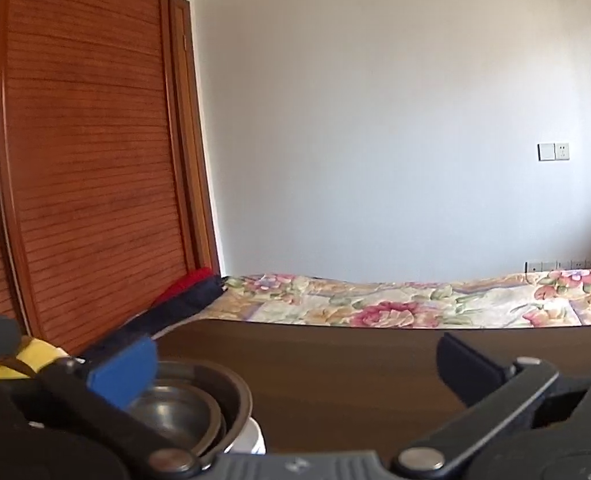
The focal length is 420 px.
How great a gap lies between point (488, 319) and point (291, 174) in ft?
4.96

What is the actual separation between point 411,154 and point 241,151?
3.232 feet

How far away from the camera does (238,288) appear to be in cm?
152.9

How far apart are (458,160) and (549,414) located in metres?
2.13

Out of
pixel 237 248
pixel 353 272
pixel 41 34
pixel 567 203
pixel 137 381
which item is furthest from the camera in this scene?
pixel 237 248

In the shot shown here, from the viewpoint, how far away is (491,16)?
1783mm

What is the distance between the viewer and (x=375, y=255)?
227.9 cm

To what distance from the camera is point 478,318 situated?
1.14m

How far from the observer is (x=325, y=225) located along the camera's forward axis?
7.727 ft

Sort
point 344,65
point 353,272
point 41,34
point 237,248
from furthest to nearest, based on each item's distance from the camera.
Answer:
1. point 237,248
2. point 353,272
3. point 344,65
4. point 41,34

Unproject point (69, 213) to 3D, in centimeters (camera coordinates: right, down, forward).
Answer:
(-60.3, -7.0, 102.4)

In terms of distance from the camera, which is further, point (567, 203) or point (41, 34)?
point (567, 203)

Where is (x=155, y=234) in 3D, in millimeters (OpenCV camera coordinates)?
(-460, -17, 1354)

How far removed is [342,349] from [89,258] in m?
0.86

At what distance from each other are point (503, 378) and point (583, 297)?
130.3 centimetres

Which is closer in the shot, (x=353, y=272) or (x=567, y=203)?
(x=567, y=203)

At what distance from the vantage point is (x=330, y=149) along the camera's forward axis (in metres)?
2.26

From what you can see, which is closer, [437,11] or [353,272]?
[437,11]

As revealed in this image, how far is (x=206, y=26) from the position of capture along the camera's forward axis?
2.40 m

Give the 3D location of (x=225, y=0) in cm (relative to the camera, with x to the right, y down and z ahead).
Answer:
(-43.8, -147.8, 231.5)

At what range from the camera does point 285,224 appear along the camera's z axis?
2.45m

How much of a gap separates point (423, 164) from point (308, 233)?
751 millimetres

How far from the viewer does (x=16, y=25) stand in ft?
2.67
